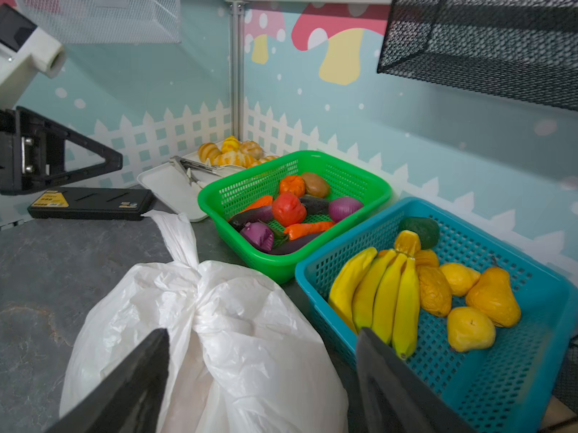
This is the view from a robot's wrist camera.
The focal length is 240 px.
### Tell me the distance from the viewpoint to the knot at (198, 279). Reply in plain English.
Close to 9.8 inches.

### Guess how far the point at (163, 165) is from the lens. Reply in plain English.
Roughly 26.9 inches from the viewpoint.

### Camera-wise, the point at (350, 177) or the point at (517, 135), which is closer? Reply in plain English.
The point at (517, 135).

### Quick check: how far is the point at (350, 267) from the knot at (198, 279)? Reply in plain English.
That's roughly 9.8 inches.

### Taking 6.7 inches as the threshold, is the point at (44, 362) beyond it from the camera? Return a boolean.
True

### Find the distance between the point at (303, 19) and the point at (163, 165). Reply in plain English.
Just about 20.6 inches.

